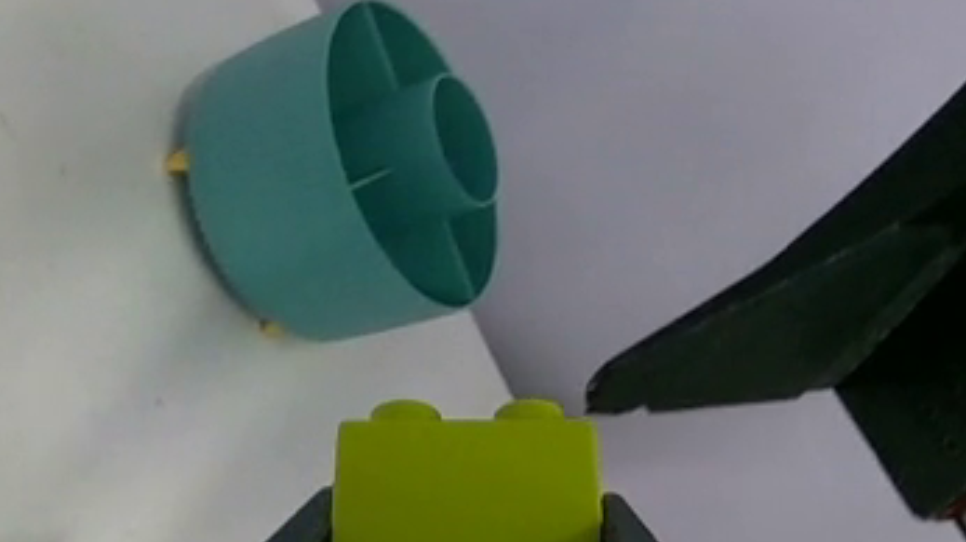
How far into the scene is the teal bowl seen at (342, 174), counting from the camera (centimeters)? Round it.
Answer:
44 centimeters.
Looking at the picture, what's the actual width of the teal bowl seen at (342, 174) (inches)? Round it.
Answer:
6 inches, roughly.
